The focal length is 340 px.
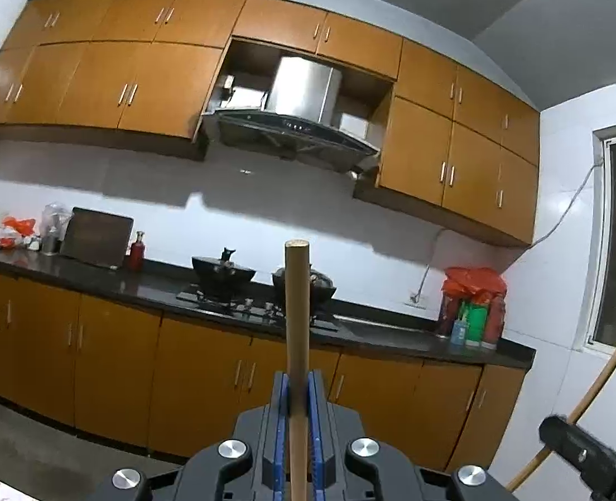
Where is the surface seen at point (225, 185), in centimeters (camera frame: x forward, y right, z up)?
(191.4, -46.9, 37.8)

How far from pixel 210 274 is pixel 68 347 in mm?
743

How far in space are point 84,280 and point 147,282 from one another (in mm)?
349

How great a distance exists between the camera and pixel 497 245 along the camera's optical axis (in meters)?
2.166

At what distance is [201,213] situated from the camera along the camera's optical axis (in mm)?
1884

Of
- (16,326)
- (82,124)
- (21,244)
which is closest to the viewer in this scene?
(16,326)

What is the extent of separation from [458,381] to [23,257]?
2.350 m

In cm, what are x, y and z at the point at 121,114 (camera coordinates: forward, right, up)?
(145.0, -91.2, 71.1)

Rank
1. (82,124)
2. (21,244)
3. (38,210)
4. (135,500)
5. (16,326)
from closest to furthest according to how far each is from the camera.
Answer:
(135,500), (16,326), (82,124), (21,244), (38,210)

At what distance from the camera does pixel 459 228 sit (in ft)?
6.802

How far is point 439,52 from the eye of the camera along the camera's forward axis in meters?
1.775

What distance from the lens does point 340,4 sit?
1714 mm

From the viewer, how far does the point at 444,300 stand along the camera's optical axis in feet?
6.681

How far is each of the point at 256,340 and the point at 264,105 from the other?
46.25 inches

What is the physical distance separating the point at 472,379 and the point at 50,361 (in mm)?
2073

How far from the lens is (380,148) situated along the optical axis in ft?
5.688

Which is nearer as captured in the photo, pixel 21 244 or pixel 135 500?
pixel 135 500

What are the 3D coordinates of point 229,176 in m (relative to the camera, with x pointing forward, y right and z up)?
(1.921, -0.445, 0.434)

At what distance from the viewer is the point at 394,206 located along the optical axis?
1.999m

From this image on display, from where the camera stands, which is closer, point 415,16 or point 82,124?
point 82,124

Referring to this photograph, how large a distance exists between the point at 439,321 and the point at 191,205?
5.452 ft

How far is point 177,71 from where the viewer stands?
58.92 inches
